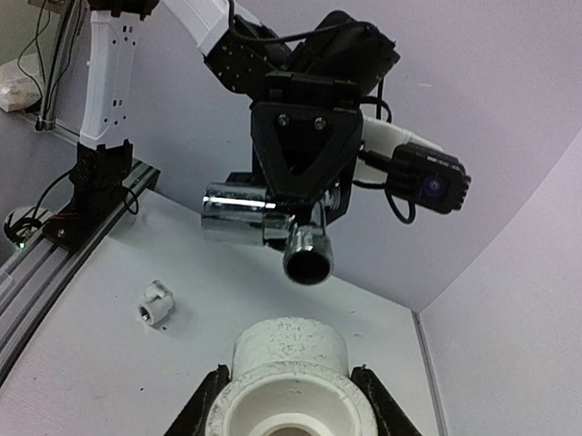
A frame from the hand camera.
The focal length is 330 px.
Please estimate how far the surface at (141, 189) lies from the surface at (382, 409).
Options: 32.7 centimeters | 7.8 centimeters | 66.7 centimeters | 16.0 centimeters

66.7 centimeters

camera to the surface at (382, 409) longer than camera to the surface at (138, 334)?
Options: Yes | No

No

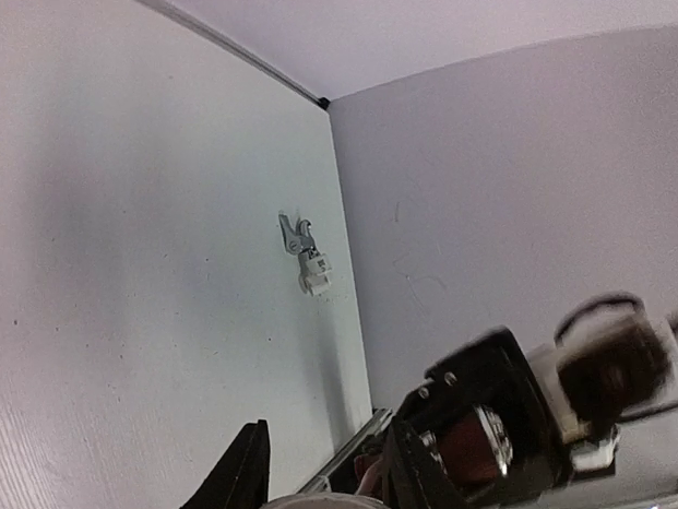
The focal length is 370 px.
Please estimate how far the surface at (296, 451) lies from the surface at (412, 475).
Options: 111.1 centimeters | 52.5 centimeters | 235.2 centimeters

52.5 centimeters

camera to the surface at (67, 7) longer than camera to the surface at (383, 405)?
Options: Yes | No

No

